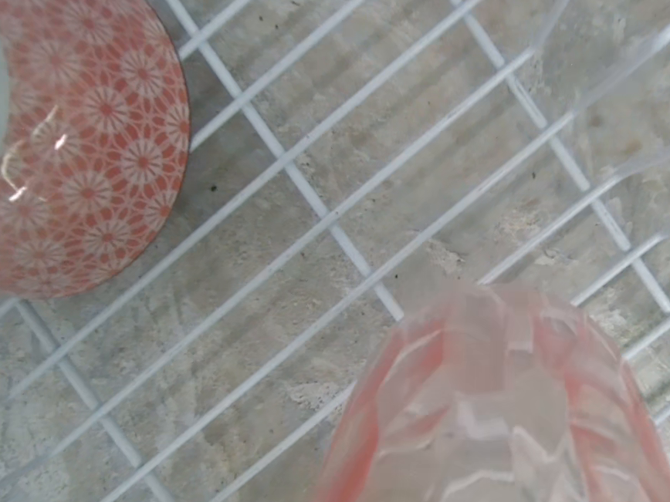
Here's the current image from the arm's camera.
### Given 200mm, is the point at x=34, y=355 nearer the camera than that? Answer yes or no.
no

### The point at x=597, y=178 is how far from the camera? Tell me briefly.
The point at x=597, y=178 lies at roughly 187mm from the camera.

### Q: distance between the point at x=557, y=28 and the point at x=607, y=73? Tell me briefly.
The point at x=557, y=28 and the point at x=607, y=73 are 26mm apart.

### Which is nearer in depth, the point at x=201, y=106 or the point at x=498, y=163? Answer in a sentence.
Between the point at x=498, y=163 and the point at x=201, y=106, the nearer to the camera turns out to be the point at x=498, y=163.

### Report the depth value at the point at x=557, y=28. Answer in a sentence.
Looking through the camera, the point at x=557, y=28 is about 189mm away.

